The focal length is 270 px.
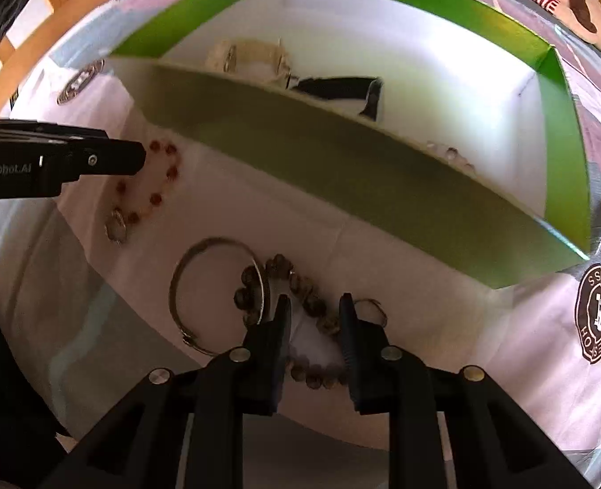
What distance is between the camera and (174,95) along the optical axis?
0.392 feet

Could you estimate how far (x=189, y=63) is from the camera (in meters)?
0.179

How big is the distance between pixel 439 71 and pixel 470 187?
179mm

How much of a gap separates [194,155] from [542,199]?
21.5 cm

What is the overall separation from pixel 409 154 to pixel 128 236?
0.538 ft

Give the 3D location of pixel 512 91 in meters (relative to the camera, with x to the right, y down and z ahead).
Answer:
(0.201, -0.145, 0.170)

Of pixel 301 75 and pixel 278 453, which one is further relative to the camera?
pixel 301 75

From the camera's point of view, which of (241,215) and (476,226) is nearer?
(476,226)

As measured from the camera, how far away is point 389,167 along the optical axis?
0.301ft

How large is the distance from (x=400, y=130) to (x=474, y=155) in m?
0.056

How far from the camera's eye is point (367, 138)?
8.4 centimetres

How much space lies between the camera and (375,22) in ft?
0.632

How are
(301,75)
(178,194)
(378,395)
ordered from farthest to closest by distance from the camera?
(301,75) → (178,194) → (378,395)

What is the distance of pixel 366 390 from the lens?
6.8 centimetres

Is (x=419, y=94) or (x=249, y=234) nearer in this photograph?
(x=249, y=234)

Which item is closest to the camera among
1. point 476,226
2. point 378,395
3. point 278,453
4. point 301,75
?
point 378,395

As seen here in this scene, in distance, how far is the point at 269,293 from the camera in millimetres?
136

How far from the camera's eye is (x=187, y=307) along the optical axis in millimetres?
137

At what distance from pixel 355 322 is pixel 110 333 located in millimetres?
146

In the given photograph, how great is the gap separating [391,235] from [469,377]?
9.2 centimetres

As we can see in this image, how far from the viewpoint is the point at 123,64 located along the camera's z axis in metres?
0.109

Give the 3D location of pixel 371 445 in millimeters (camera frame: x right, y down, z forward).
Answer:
(35, 106, 111)

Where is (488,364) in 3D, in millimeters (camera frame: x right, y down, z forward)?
(105, 70, 117)
